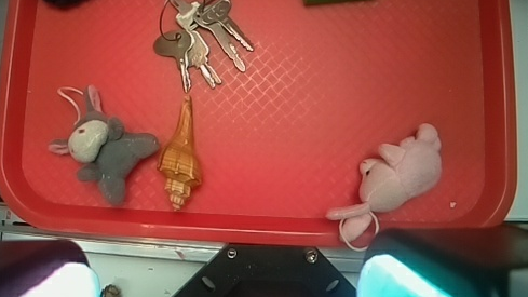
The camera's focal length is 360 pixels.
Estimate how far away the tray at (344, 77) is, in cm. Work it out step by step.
Real size ≈ 40.8 cm
Edges: (4, 48), (512, 68)
Size in pixels = sqrt((512 - 4)^2 + (68 - 48)^2) = 508 px
Depth = focal length * real size / size in pixels = 360 * 40.8 / 508 = 28.9 cm
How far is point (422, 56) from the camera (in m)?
0.282
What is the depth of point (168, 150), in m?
0.262
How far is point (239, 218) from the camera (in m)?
0.272
